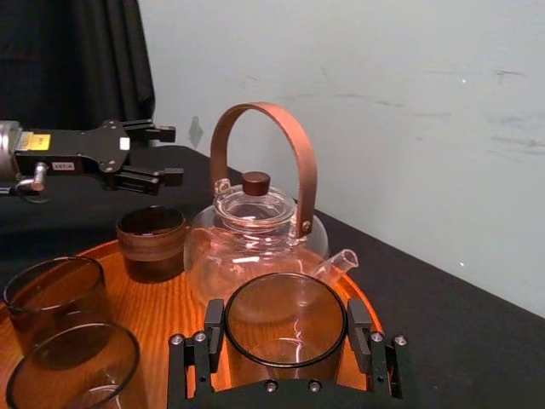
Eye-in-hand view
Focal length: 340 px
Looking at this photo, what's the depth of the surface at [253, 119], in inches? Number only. 25.2
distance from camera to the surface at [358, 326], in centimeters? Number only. 16.3
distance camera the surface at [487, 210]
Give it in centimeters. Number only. 35.5
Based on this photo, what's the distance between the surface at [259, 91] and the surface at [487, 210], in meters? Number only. 0.417
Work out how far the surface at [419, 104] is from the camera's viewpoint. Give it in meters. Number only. 0.385
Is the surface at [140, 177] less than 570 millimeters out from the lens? yes
